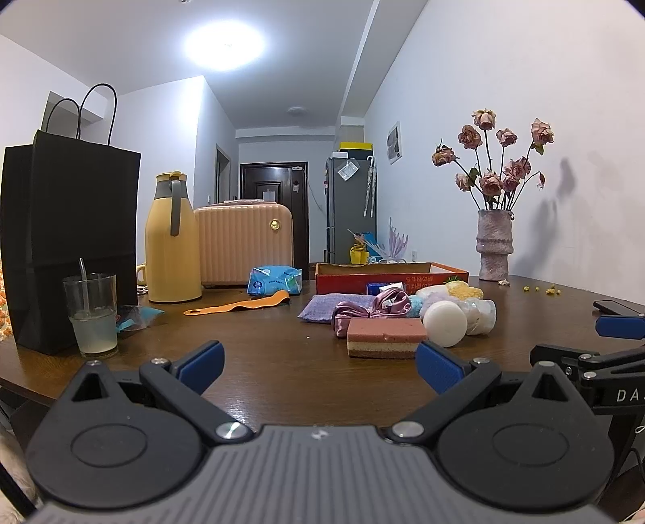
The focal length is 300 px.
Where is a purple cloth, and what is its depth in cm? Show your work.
Position in the image: (393, 302)
Opposite edges: (332, 323), (409, 297)
Apparent span = sqrt((409 - 332)^2 + (323 - 297)^2) = 81 px
Physical span ≈ 11.7 cm
Distance from the camera = focal length * physical span / apparent span = 300 * 11.7 / 81 = 43.3 cm
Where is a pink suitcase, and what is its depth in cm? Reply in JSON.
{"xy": [242, 235], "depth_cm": 80.6}
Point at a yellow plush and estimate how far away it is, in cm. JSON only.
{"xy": [460, 290], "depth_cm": 51.0}
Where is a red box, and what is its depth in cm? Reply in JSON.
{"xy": [332, 277], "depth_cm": 57.4}
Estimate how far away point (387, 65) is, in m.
2.368
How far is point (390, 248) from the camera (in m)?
2.858
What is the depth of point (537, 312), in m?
0.487
